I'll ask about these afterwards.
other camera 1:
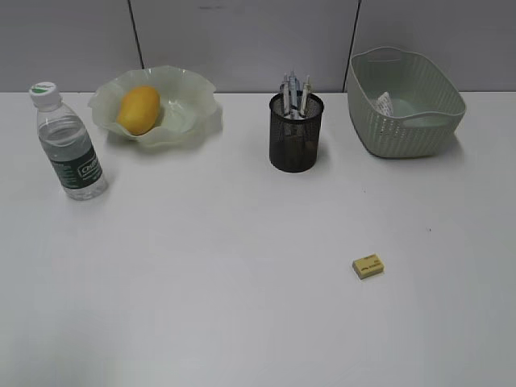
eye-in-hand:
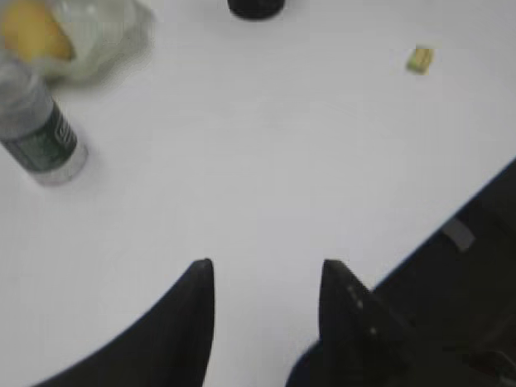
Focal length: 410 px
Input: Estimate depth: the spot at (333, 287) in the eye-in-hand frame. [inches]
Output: It's about 4.0 inches away.
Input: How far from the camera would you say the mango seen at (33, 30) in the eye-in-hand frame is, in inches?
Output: It's about 18.2 inches away.
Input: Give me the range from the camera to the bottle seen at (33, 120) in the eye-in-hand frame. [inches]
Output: The depth is 13.6 inches.
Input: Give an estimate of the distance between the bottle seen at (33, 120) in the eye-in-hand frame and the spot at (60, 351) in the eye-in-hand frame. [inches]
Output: About 7.5 inches, straight-line.
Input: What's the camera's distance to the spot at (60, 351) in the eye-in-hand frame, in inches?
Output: The depth is 13.1 inches.
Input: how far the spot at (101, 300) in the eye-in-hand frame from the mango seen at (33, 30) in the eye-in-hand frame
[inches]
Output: It comes to 12.7 inches.
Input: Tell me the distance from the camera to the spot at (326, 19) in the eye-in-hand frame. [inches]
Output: It's 20.7 inches away.
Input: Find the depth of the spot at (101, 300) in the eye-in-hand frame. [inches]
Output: 13.9 inches or so.
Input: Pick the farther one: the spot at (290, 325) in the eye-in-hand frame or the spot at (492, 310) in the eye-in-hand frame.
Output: The spot at (492, 310) in the eye-in-hand frame is deeper.
